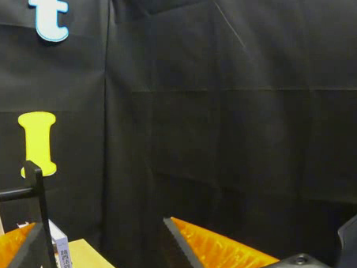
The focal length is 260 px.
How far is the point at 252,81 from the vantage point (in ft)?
2.485

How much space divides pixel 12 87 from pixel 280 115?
874 millimetres

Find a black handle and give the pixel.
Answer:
[31,190]

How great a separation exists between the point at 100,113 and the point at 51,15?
0.506m

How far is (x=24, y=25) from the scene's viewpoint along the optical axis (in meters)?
0.745

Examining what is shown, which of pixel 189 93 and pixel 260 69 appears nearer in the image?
pixel 260 69

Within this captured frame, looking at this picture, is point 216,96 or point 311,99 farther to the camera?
point 216,96

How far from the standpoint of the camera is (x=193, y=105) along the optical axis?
88.8 cm

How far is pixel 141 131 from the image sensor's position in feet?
3.374

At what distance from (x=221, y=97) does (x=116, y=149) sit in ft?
1.643

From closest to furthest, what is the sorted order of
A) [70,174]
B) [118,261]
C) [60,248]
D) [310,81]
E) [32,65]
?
[60,248], [310,81], [32,65], [70,174], [118,261]

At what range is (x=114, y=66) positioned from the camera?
41.29 inches

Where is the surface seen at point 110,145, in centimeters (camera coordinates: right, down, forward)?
(-27.9, 5.9, 105.3)

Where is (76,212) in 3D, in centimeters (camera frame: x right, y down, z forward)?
(-40.5, 39.0, 98.0)

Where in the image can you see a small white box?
(61, 259)

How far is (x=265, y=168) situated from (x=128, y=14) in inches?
34.72

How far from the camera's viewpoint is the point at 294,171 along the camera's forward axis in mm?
711

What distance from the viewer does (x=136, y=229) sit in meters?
1.090

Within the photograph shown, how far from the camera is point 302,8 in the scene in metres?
0.622
